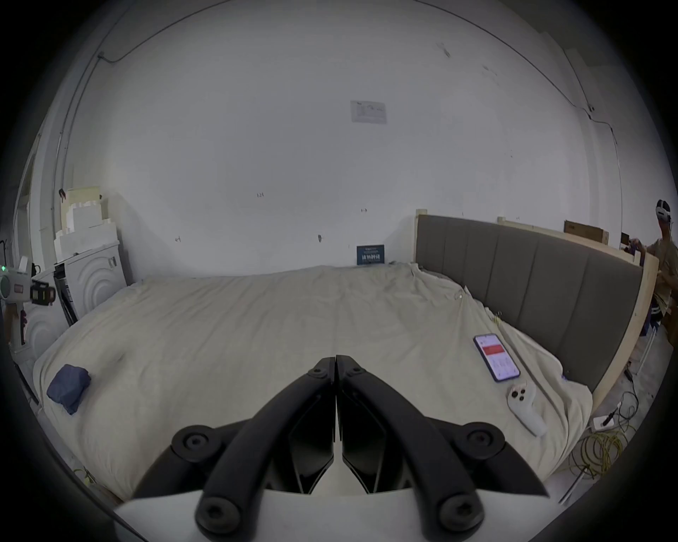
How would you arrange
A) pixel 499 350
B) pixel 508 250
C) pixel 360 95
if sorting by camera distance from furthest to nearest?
pixel 360 95, pixel 508 250, pixel 499 350

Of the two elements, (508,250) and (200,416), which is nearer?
(200,416)

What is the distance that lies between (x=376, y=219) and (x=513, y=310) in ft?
2.971

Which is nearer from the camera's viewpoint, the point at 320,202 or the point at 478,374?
the point at 478,374

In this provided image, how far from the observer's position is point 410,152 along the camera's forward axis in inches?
42.09

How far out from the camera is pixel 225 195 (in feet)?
3.400

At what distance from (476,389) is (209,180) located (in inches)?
59.86

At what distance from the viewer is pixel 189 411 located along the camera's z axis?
0.270m

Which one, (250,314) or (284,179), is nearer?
(250,314)

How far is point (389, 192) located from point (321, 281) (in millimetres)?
682

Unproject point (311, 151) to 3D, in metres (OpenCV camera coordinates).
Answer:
(-0.158, -0.691, 1.022)

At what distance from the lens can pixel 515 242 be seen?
1.405 feet

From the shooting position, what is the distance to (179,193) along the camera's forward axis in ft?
3.221

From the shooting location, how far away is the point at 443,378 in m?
0.361

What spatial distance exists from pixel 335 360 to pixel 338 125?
4.150ft

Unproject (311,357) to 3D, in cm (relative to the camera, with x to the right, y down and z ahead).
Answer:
(-6.7, 21.2, 46.1)

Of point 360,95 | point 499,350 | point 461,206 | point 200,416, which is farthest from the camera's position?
point 461,206

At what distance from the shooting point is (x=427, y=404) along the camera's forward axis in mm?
311

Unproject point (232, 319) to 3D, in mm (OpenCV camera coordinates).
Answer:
(-369, 165, 621)

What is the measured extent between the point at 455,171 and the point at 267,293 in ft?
4.561

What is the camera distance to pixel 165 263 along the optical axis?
3.595 ft

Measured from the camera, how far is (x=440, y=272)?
0.877m

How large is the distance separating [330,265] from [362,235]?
0.871 ft
